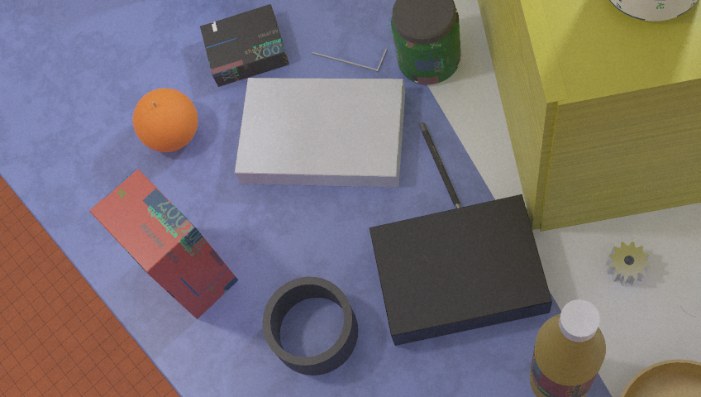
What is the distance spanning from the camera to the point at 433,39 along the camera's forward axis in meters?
1.002

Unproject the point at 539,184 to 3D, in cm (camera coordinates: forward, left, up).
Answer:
(89.2, -18.0, 1.4)

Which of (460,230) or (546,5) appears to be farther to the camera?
(460,230)

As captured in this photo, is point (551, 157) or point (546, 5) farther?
point (551, 157)

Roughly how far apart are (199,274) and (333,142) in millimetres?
214

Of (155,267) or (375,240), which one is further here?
(375,240)

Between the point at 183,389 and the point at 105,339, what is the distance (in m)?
1.042

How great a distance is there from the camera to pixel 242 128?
1.066 m

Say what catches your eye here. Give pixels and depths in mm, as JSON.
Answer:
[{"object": "pen", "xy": [440, 165], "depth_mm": 1042}, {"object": "box", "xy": [460, 270], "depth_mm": 956}]

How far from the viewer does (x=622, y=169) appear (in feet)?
2.890

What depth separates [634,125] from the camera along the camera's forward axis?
2.610 ft

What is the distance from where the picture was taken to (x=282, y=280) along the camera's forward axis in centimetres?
102.3

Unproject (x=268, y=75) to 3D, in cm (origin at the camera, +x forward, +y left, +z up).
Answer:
(112.5, 9.9, 14.7)

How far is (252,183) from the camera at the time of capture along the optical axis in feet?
3.510

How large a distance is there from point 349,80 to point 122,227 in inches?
12.79

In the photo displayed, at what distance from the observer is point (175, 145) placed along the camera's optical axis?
1.065 meters

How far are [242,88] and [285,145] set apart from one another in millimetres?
116

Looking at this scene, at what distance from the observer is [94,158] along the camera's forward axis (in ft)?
3.655
